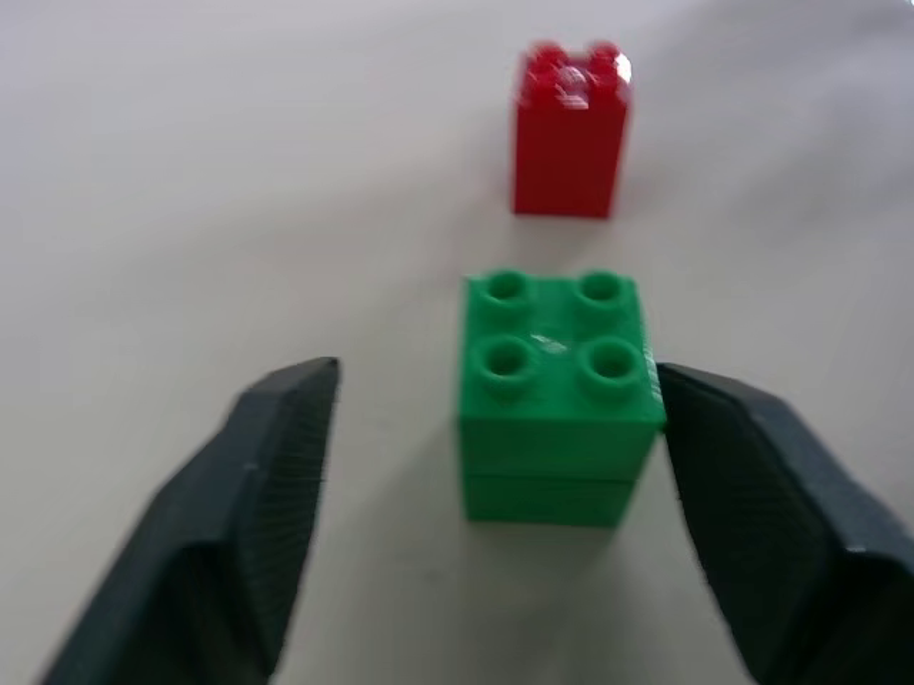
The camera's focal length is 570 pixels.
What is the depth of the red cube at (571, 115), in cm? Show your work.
Actual size ≈ 4.9 cm
Endpoints: (566, 214), (575, 55)
Size in the image = √((575 − 566)² + (214 − 55)²) = 159 px
Depth = focal length × actual size ÷ size in the image = 570 × 4.9 ÷ 159 = 17.6 cm
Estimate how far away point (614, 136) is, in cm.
16.7
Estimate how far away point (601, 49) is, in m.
0.176
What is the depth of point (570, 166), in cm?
17.5
